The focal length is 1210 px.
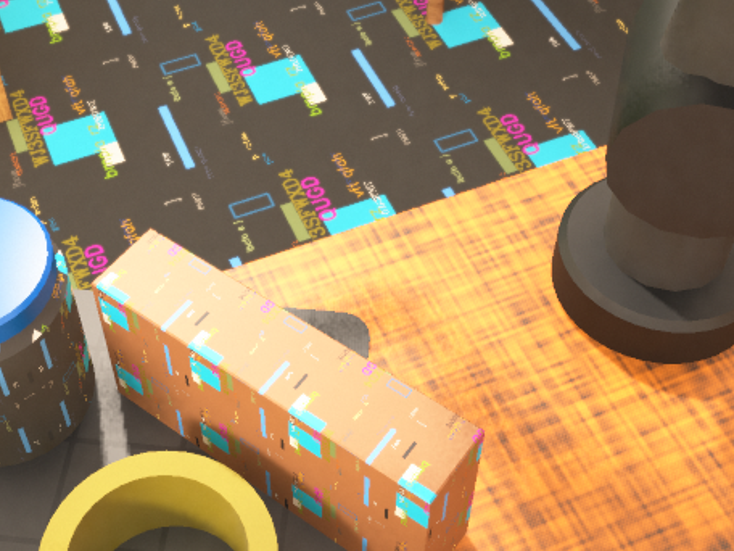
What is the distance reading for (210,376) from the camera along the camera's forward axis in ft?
1.703

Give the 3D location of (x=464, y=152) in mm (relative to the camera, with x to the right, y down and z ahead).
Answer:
(148, -188, 1846)

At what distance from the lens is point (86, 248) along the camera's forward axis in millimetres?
1715

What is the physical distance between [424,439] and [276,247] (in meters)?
1.251

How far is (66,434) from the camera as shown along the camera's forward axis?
0.578 metres

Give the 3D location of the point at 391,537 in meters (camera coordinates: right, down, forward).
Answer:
(0.010, 0.109, 0.514)

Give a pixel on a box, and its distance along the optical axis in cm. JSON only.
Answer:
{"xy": [290, 410], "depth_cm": 49.4}

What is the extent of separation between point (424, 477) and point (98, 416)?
194 mm

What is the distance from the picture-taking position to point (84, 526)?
0.514 meters

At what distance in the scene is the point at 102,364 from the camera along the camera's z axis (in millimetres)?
613

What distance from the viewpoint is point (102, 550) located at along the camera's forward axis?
0.542 m

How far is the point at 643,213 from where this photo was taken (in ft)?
1.807

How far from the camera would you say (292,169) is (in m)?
1.817
